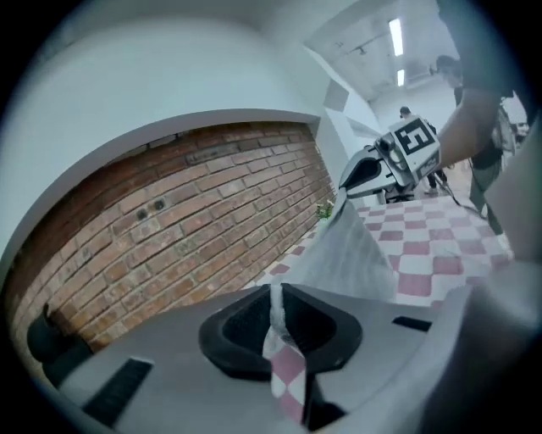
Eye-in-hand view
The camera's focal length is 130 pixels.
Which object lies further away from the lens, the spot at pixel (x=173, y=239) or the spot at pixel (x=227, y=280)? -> the spot at pixel (x=227, y=280)
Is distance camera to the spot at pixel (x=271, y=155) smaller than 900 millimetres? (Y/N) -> Y
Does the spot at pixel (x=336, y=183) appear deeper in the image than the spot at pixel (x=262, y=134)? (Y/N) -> Y
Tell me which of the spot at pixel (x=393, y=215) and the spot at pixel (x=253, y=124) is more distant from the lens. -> the spot at pixel (x=253, y=124)
